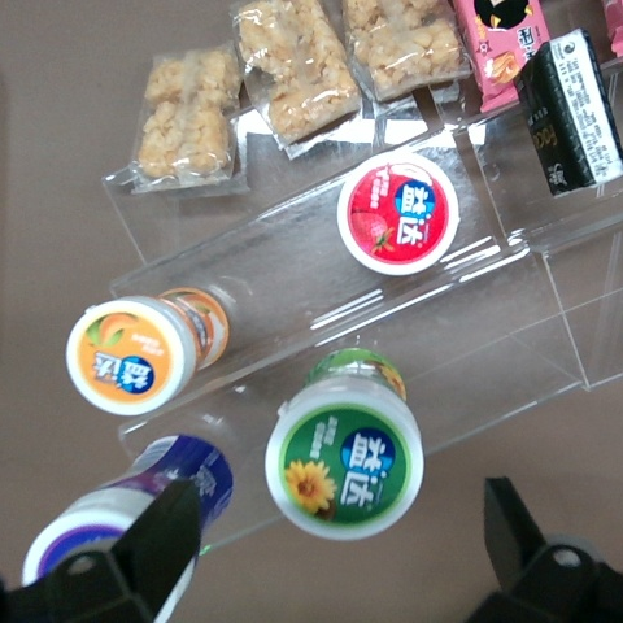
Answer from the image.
**Question:** To pick up the black packet near (x=560, y=85), how wide is it across, in m?
**Answer:** 0.045 m wide.

**Question:** How long is the black packet near (x=560, y=85) from one end to the other, in m?
**Answer:** It measures roughly 0.073 m.

